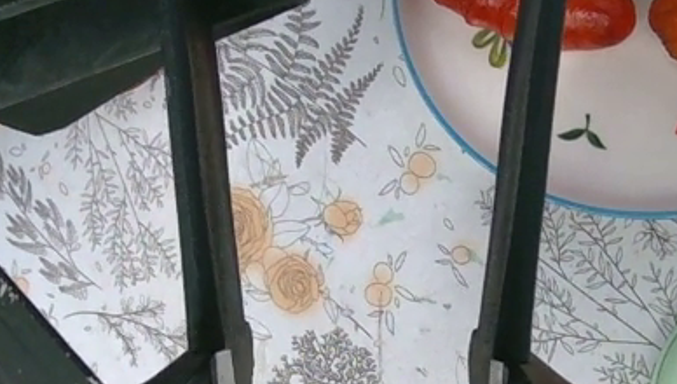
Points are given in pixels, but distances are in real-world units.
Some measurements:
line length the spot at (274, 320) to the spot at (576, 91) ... 17 centimetres.
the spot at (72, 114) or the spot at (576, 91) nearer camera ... The spot at (72, 114).
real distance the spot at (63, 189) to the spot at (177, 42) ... 31 centimetres.
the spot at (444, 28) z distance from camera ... 32 centimetres.
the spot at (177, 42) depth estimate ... 13 centimetres.
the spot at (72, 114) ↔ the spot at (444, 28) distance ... 19 centimetres.
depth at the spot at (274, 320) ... 36 centimetres.
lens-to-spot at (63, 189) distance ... 41 centimetres.
